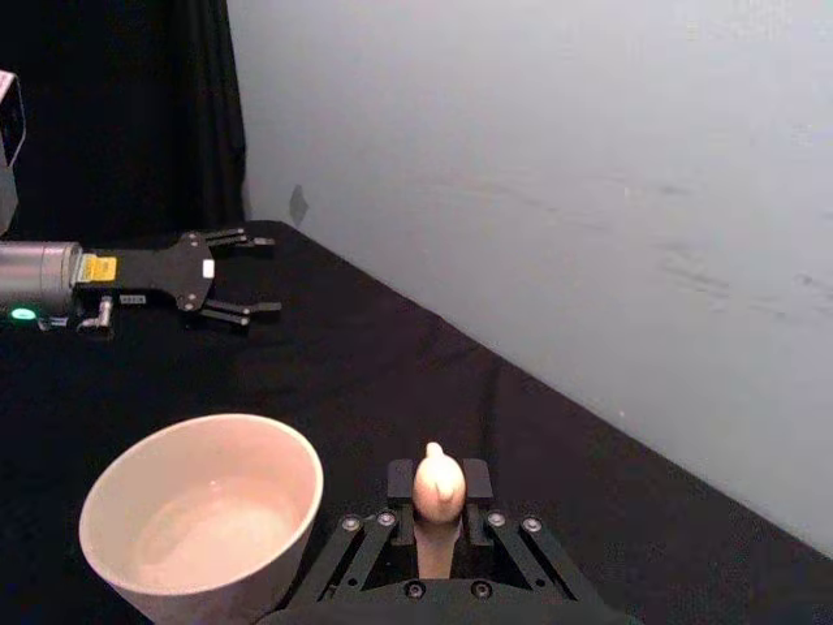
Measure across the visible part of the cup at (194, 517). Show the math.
Real span: about 12.4 cm
Endpoints: (81, 516), (313, 520)
Apparent span = sqrt((313 - 81)^2 + (520 - 516)^2) = 232 px
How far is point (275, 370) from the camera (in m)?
0.528
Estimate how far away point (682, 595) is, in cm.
33.2
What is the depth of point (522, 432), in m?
0.457
